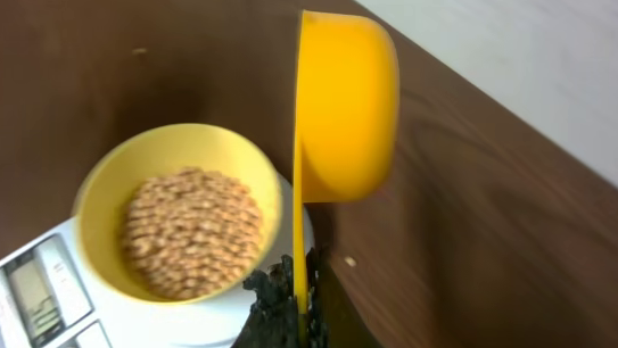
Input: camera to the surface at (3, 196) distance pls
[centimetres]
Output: approx. 29.3 centimeters
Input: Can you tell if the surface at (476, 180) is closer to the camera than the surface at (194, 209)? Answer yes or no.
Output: no
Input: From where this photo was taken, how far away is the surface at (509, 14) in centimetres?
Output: approx. 35.6 centimeters
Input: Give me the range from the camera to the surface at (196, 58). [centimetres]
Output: approx. 39.9 centimeters
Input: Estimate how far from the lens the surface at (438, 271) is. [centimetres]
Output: approx. 30.2 centimeters
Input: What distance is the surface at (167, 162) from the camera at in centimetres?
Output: approx. 26.3 centimeters
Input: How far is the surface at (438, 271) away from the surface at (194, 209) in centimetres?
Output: approx. 19.6 centimeters
